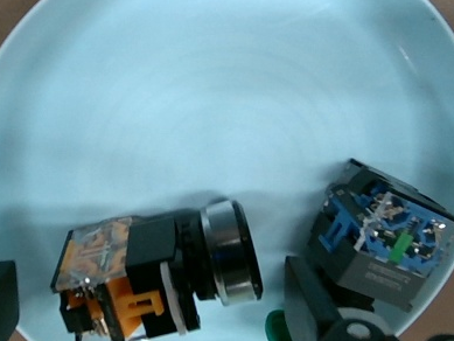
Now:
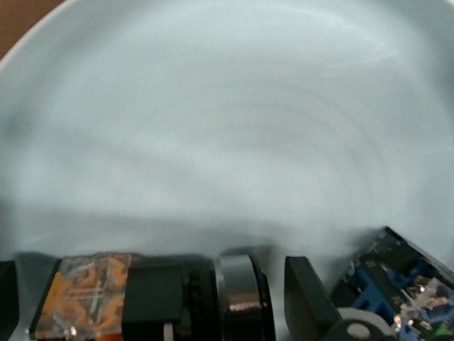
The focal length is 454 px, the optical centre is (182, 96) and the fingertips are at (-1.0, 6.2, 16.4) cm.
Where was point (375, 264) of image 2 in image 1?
[344, 192]
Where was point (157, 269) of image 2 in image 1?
[152, 223]
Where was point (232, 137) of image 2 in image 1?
[200, 101]
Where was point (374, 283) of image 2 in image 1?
[344, 207]
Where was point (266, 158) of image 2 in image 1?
[233, 115]
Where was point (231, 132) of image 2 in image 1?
[198, 98]
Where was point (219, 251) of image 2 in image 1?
[206, 202]
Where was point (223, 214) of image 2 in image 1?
[205, 171]
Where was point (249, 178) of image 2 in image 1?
[221, 136]
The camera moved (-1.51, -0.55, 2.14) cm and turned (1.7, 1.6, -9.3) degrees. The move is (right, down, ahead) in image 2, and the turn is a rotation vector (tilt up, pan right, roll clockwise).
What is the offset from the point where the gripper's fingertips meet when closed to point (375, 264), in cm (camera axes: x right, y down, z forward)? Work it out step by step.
Match in image 1: (344, 192)
Lens distortion: small
Corrected for the turn = (344, 192) rotated by (-1.7, -1.6, 9.3) degrees = (312, 229)
Shift in x = 312 − 375 = -63 px
Pixels from centre = 312 − 182 = 130 px
Depth = (focal length × move right − pixels from centre × move ahead) ÷ shift = (454 × (-1.51) − 130 × 2.14) ÷ (-63) = (-685.54 − 278.2) ÷ (-63) = -963.74 ÷ (-63) = 15.3 cm
Right of the camera = (x − centre x) × depth ÷ focal length = (375 − 182) × 15.3 ÷ 454 = 6.5 cm
Down from the camera = (y − centre y) × depth ÷ focal length = (264 − 96) × 15.3 ÷ 454 = 5.7 cm
Offset = (right, down, depth) − fingertips = (6.5, 5.7, 15.3) − (-1.0, 6.2, 16.4) = (7.5, -0.5, -1.1) cm
Would the fingertips close on that exact spot? no
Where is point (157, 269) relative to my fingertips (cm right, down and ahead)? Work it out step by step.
Match in image 1: (152, 223)
Lens distortion: small
Corrected for the turn = (152, 223) rotated by (-1.7, -1.6, 9.3) degrees = (117, 230)
Shift in x = 117 − 157 = -40 px
Pixels from centre = 117 − 182 = -65 px
Depth = (focal length × move right − pixels from centre × move ahead) ÷ shift = (454 × (-1.51) − (-65) × 2.14) ÷ (-40) = (-685.54 − (-139.1)) ÷ (-40) = -546.44 ÷ (-40) = 13.7 cm
Right of the camera = (x − centre x) × depth ÷ focal length = (157 − 182) × 13.7 ÷ 454 = -0.8 cm
Down from the camera = (y − centre y) × depth ÷ focal length = (269 − 96) × 13.7 ÷ 454 = 5.2 cm
Offset = (right, down, depth) − fingertips = (-0.8, 5.2, 13.7) − (-1.0, 6.2, 16.4) = (0.2, -1.0, -2.7) cm
Would the fingertips close on that exact spot? maybe
